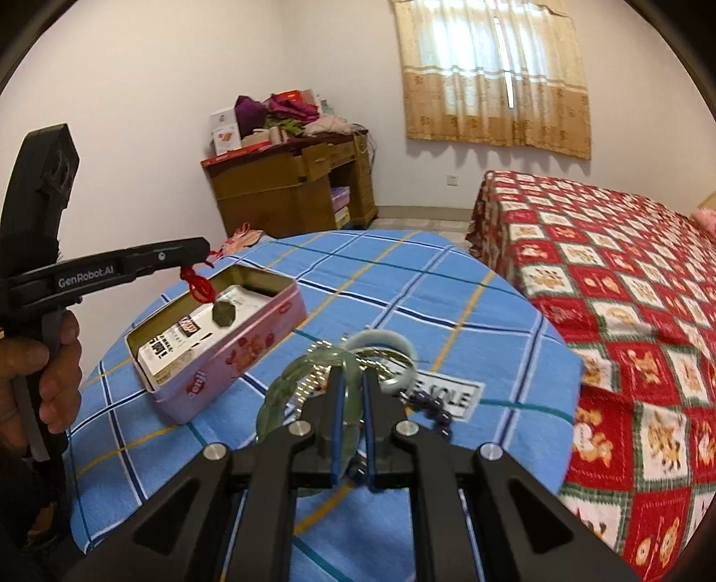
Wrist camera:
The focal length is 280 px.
Find the open pink tin box and give the pixel. Return JSON.

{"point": [251, 354]}

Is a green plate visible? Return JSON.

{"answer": false}

How much is the distance from the surface at x=373, y=348 to the surface at x=551, y=415 in centimeters? Return JSON.

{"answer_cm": 17}

